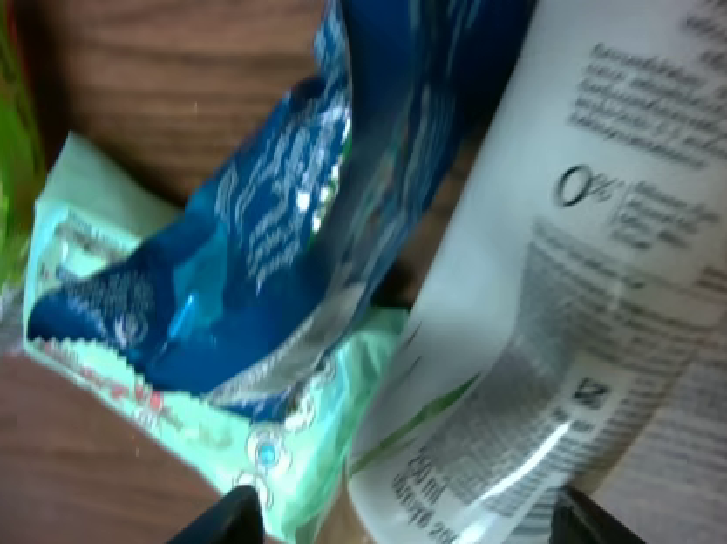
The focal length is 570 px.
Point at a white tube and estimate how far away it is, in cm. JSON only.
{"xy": [689, 107], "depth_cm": 6.7}
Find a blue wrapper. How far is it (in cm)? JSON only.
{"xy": [231, 302], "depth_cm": 10.5}
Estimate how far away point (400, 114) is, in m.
0.092
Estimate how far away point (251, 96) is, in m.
0.147
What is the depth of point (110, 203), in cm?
14.7
